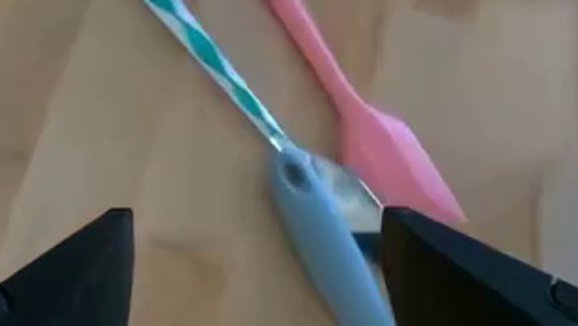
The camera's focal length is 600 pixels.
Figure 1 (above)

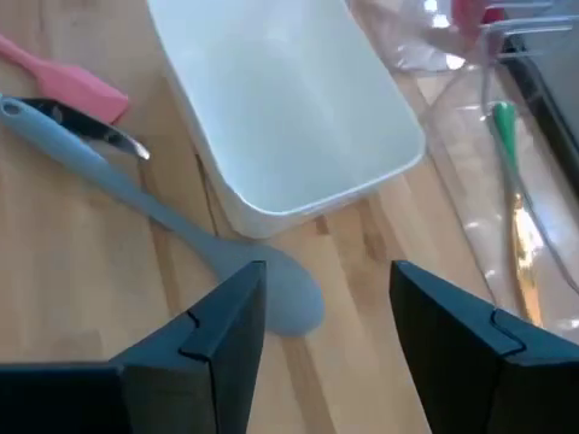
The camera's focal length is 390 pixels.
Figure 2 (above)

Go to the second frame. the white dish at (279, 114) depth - 0.339 meters
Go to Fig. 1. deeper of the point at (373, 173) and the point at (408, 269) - The point at (373, 173)
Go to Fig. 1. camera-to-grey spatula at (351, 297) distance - 0.242 meters
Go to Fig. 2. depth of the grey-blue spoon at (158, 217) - 0.285 meters
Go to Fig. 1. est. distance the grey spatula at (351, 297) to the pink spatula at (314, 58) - 0.103 meters
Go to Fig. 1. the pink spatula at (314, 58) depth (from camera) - 0.270 meters
